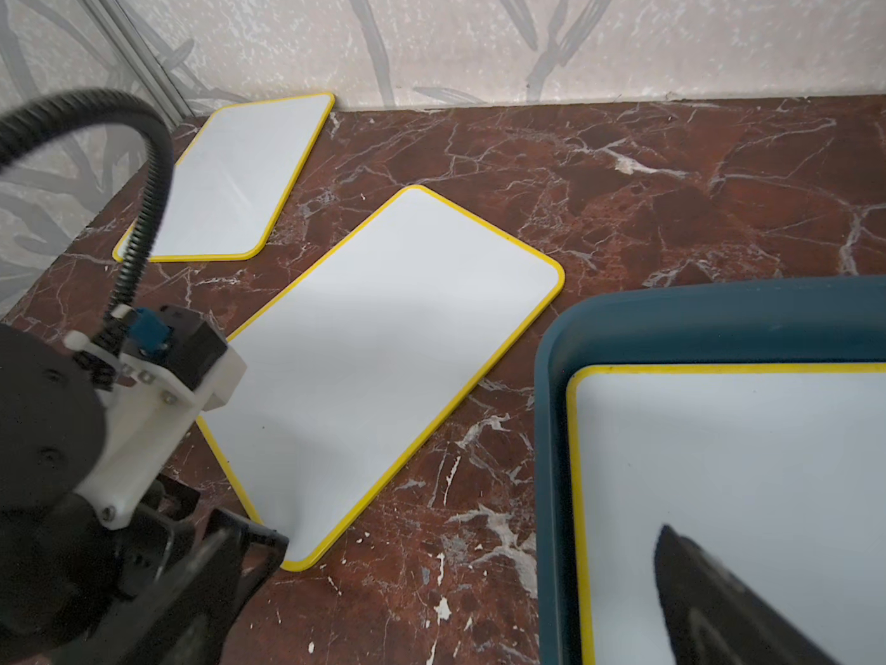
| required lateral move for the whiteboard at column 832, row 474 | right |
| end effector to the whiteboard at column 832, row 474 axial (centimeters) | 11.0 |
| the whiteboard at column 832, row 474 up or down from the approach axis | down |
